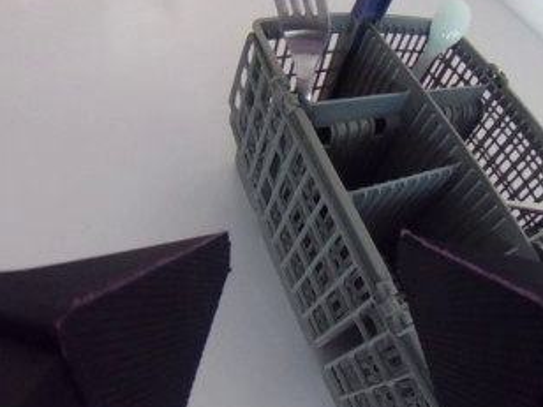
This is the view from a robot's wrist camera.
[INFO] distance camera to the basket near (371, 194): 17 cm
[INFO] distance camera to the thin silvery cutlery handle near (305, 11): 15 cm
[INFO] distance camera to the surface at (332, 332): 19 cm
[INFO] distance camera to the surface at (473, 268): 7 cm
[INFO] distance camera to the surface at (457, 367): 8 cm
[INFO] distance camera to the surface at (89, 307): 5 cm
